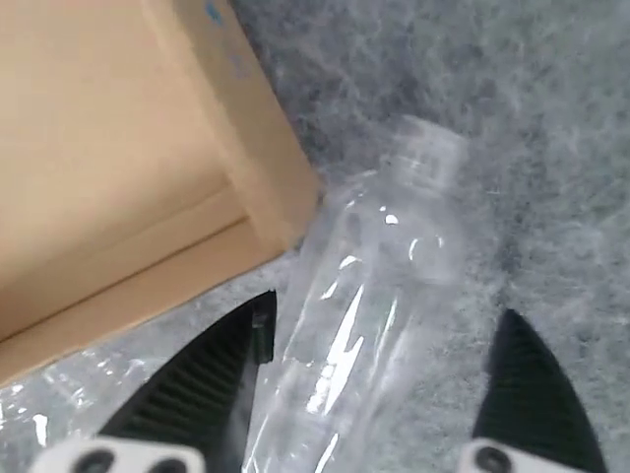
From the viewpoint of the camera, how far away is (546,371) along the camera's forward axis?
3.89 inches

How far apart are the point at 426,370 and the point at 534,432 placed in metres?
0.074

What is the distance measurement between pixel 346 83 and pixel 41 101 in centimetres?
9.7

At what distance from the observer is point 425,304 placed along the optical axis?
0.485 ft

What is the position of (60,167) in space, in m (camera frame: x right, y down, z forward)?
(-0.088, -0.023, 0.149)

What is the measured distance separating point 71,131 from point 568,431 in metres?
0.158

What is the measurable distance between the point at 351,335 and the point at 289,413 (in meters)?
0.041

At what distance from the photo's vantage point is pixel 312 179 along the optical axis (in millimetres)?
136

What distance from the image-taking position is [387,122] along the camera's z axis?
0.131m

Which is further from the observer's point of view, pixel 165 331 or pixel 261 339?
pixel 165 331

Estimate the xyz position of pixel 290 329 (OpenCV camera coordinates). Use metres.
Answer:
(-0.012, 0.032, 0.156)

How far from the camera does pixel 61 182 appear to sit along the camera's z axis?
0.495 ft

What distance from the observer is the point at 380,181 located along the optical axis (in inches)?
5.38

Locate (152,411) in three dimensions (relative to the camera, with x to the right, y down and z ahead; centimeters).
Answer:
(-3.2, 3.3, 8.4)

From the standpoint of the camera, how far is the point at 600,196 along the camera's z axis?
13.2cm

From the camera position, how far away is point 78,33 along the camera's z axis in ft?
0.438

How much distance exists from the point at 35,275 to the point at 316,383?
11.1cm

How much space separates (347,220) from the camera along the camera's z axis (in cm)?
14.2

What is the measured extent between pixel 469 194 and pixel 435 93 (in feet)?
0.104
